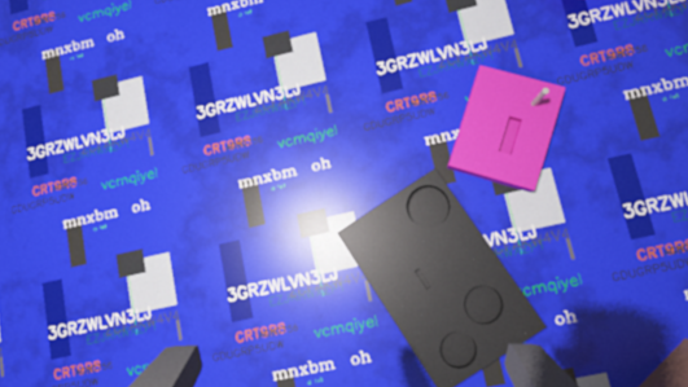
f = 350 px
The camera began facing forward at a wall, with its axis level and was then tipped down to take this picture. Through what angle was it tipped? 77°
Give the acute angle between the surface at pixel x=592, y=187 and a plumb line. 90°
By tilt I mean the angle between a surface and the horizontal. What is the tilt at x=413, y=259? 0°
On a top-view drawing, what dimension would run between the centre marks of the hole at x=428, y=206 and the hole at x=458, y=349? 12.5 centimetres
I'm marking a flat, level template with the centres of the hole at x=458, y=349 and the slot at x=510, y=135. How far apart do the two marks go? 19.2 centimetres
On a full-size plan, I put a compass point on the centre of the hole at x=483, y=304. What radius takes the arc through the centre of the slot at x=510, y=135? 15.0 centimetres
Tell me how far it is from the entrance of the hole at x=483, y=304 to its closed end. 0.7 centimetres
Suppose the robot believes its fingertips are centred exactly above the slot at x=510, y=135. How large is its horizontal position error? 17.9 centimetres
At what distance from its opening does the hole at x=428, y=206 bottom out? 0.9 centimetres
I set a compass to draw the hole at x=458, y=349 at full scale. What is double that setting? 3.1 centimetres
